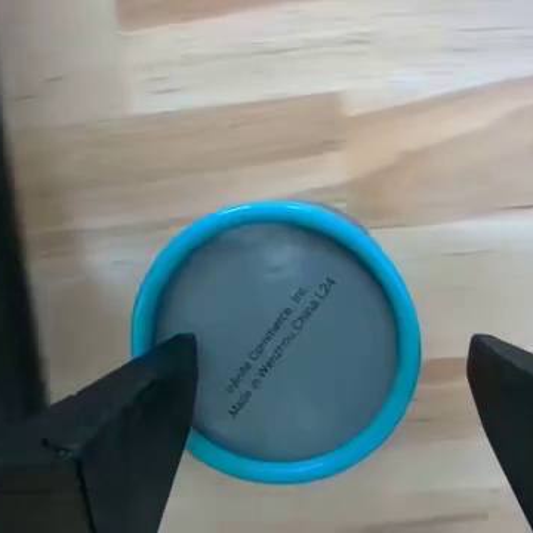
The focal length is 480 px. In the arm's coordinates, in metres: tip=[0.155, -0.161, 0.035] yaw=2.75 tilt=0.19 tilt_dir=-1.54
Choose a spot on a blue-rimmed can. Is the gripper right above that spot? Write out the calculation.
Blue-rimmed can: at (276, 280)
Where the gripper would land: (335, 346)
Error right in the image ≈ -0.015 m
Error up in the image ≈ 0.015 m
Image right, in the arm's axes = (cos(yaw), sin(yaw)) = (cos(2.75), sin(2.75)) = (-0.924, 0.382)
Image up, in the arm's axes = (-sin(yaw), cos(yaw)) = (-0.382, -0.924)
Move = error right * image right + error up * image up = -0.015 * (-0.924, 0.382) + 0.015 * (-0.382, -0.924) = (0.008, -0.020) m
Target = tip + move = (0.155, -0.161) + (0.008, -0.020) = (0.163, -0.181) m
Length of the move = sqrt(0.008^2 + (-0.020)^2) = 0.022 m
Lined up (within 0.02 m)? 0.022 >= 0.02, so no
